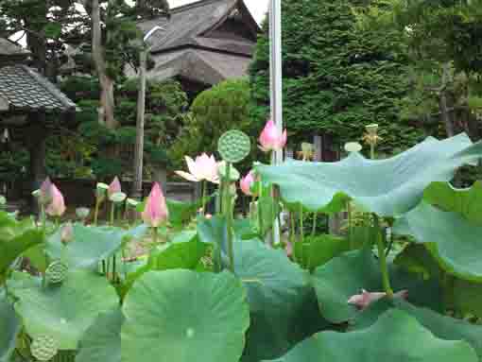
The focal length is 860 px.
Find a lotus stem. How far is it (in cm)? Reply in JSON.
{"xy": [229, 219], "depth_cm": 255.8}
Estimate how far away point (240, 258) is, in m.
2.77
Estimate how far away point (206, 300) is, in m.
2.42
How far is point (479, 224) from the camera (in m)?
2.69
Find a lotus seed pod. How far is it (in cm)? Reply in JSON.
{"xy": [234, 146], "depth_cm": 246.6}
